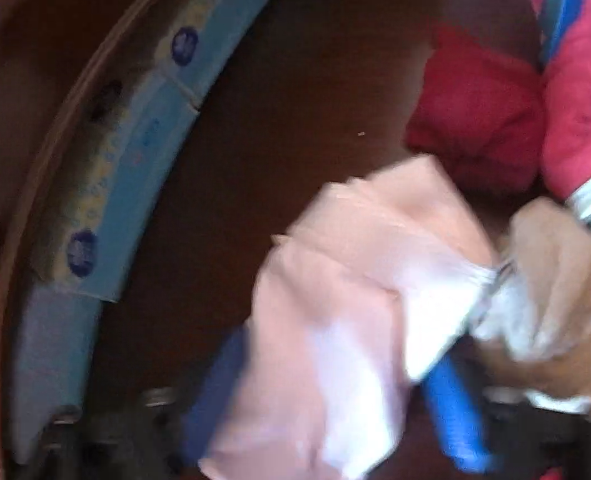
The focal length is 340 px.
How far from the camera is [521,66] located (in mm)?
115

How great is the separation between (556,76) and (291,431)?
0.173m

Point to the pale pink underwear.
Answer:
[340,324]

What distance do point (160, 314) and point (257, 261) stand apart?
74mm

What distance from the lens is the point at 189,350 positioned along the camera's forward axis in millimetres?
180

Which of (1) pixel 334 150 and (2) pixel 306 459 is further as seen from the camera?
(1) pixel 334 150

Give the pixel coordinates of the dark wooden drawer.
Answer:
(285, 96)

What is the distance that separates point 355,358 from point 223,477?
0.060 meters

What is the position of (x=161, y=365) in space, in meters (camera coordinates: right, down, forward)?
(-0.082, 0.075, 0.185)

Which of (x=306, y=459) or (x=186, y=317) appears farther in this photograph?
(x=186, y=317)

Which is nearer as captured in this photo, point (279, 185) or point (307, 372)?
point (307, 372)

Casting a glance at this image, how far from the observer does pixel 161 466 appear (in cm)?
6.7

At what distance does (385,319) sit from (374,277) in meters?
0.013

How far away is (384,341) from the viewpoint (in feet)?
0.308

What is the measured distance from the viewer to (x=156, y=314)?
0.195m

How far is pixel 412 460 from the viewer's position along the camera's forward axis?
122mm

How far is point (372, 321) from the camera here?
9.6cm

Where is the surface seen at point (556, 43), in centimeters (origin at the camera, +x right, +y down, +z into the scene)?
(11.8, -9.3, 10.3)

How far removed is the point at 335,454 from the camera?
0.308 feet
